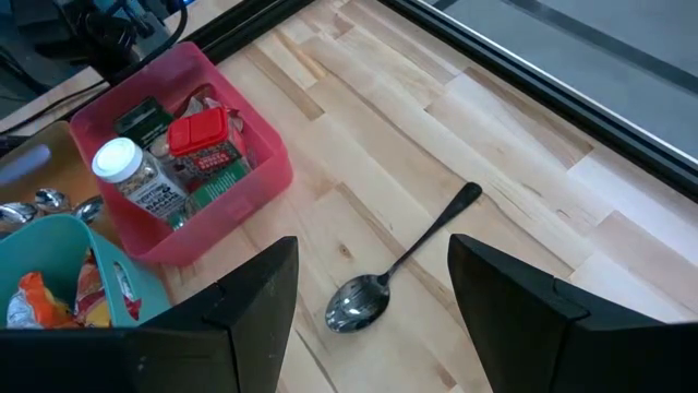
Q1. To carry the white-capped jar seen at (137,179) over to the loose spoon seen at (406,257), should the arm head toward the right side of the frame?
[a] yes [b] no
A1. a

Q2. If the photo were rotated 90 degrees counterclockwise, would the white-capped jar seen at (137,179) appear above or below the loose spoon seen at (406,257)?
[a] above [b] below
A2. b

Q3. A curtain is lowered over the photo from its top edge. Which of the loose spoon seen at (406,257) or the white-capped jar seen at (137,179) gets covered first?
[a] the loose spoon [b] the white-capped jar
A3. b

